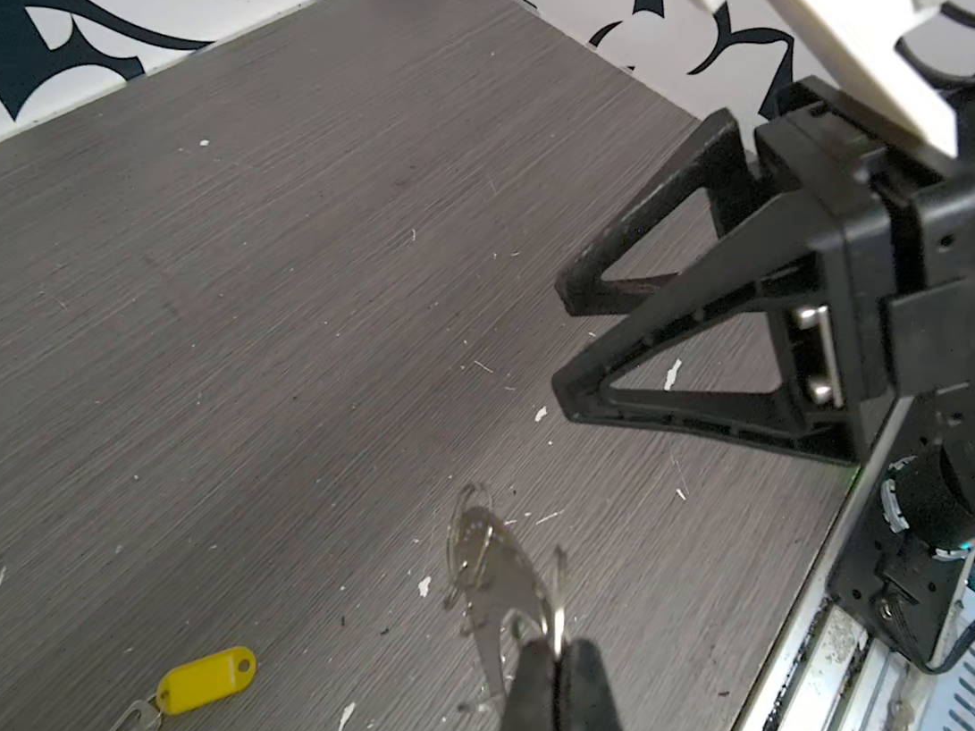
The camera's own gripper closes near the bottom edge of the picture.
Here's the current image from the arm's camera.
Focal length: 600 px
- Robot self-check: advance 20 centimeters in gripper direction; still short of the yellow key at (195, 693)?
A: Yes B: No
- B
- Do we move right or left to line up with the yellow key at (195, 693)?
A: left B: right
- A
- quick one: wrist camera frame, up or down for the fingers to point at the yellow key at (195, 693)
A: down B: up
- A
